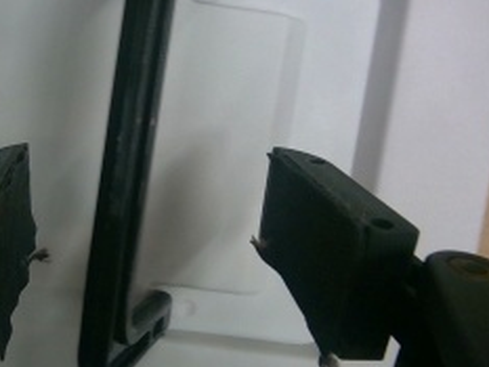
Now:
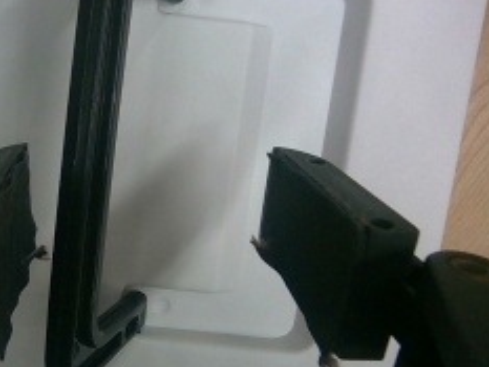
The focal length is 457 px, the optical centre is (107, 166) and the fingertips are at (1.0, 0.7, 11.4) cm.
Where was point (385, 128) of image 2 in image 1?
[420, 128]
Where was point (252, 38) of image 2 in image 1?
[286, 31]
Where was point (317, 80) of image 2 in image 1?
[352, 76]
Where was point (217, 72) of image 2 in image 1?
[249, 64]
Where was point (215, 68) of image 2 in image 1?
[247, 60]
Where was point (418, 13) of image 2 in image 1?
[455, 11]
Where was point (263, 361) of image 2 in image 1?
out of view
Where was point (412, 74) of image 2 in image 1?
[447, 73]
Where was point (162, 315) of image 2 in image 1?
[187, 317]
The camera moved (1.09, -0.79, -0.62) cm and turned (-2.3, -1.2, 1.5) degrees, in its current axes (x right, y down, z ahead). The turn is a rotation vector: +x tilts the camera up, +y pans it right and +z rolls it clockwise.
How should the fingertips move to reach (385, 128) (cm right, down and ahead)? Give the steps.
Match in image 1: (420, 128)
Lens distortion: small
With the camera's turn undone = (420, 128) rotated by (2.3, 1.2, -1.5) degrees = (434, 100)
Shift in x = 434 − 385 = 49 px
Pixels from centre = 434 − 107 = 327 px
Depth = (focal length × move right − pixels from centre × move ahead) ÷ shift = (457 × 1.09 − 327 × (-0.62)) ÷ 49 = (498.13 − (-202.74)) ÷ 49 = 700.87 ÷ 49 = 14.3 cm
Right of the camera = (x − centre x) × depth ÷ focal length = (385 − 107) × 14.3 ÷ 457 = 8.7 cm
Down from the camera = (y − centre y) × depth ÷ focal length = (128 − 166) × 14.3 ÷ 457 = -1.2 cm
From the fingertips = (right, down, depth) − fingertips = (8.7, -1.2, 14.3) − (1.0, 0.7, 11.4) = (7.7, -1.9, 2.9) cm
Would closing now pinch that exact spot? no
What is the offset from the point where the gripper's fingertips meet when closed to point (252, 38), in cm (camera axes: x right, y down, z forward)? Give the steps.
Match in image 1: (286, 31)
Lens distortion: small
With the camera's turn undone = (286, 31) rotated by (2.3, 1.2, -1.5) degrees = (296, 5)
Shift in x = 296 − 252 = 44 px
Pixels from centre = 296 − 107 = 189 px
Depth = (focal length × move right − pixels from centre × move ahead) ÷ shift = (457 × 1.09 − 189 × (-0.62)) ÷ 44 = (498.13 − (-117.18)) ÷ 44 = 615.31 ÷ 44 = 14.0 cm
Right of the camera = (x − centre x) × depth ÷ focal length = (252 − 107) × 14.0 ÷ 457 = 4.4 cm
Down from the camera = (y − centre y) × depth ÷ focal length = (38 − 166) × 14.0 ÷ 457 = -3.9 cm
From the fingertips = (right, down, depth) − fingertips = (4.4, -3.9, 14.0) − (1.0, 0.7, 11.4) = (3.4, -4.6, 2.6) cm
Would closing now pinch that exact spot? no
